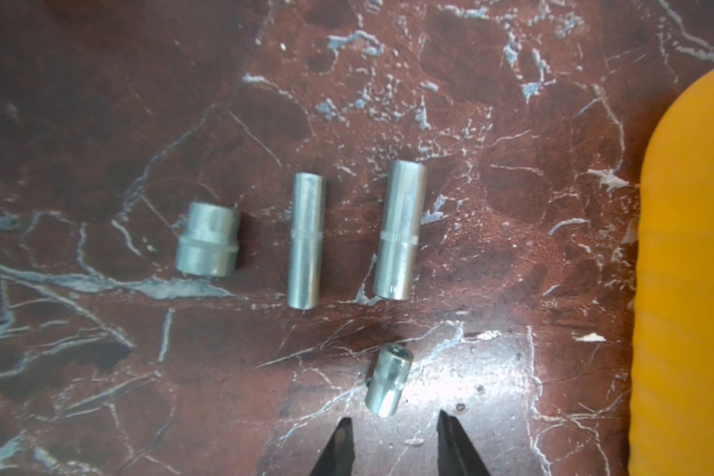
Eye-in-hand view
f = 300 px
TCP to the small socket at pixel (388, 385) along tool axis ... 21 mm
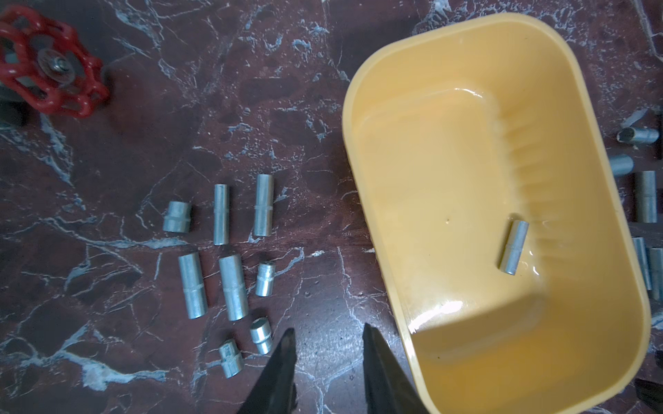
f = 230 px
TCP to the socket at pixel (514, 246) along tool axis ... 104 mm
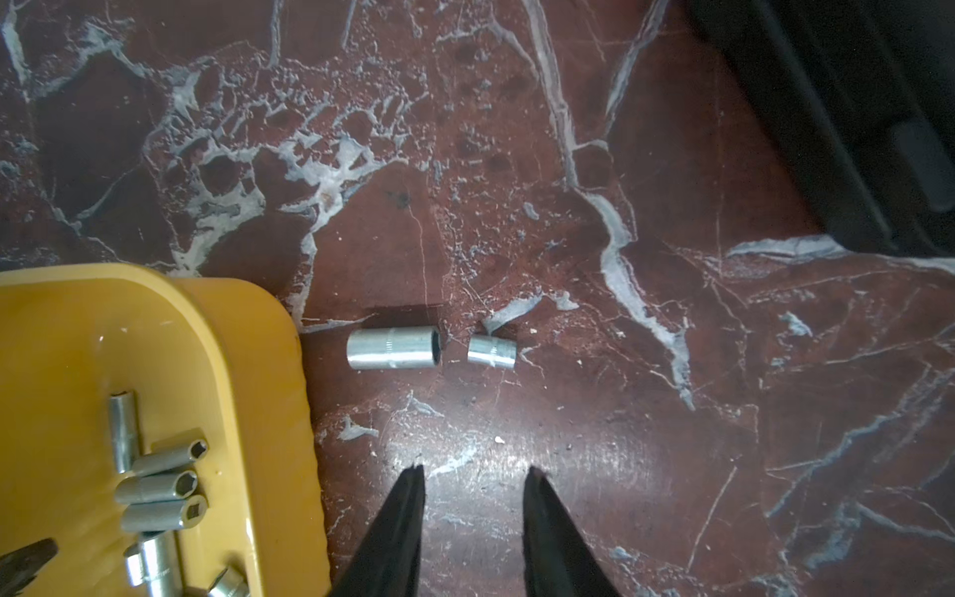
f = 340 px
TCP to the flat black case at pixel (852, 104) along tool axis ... 63 mm
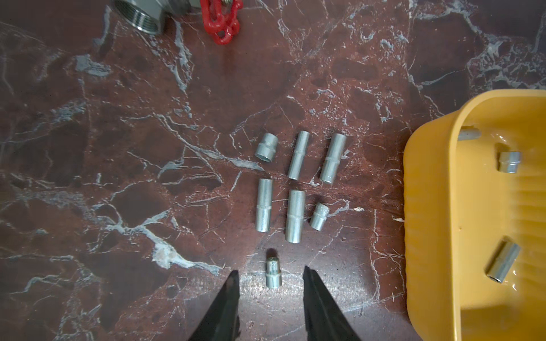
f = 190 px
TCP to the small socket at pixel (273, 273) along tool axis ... 63 mm
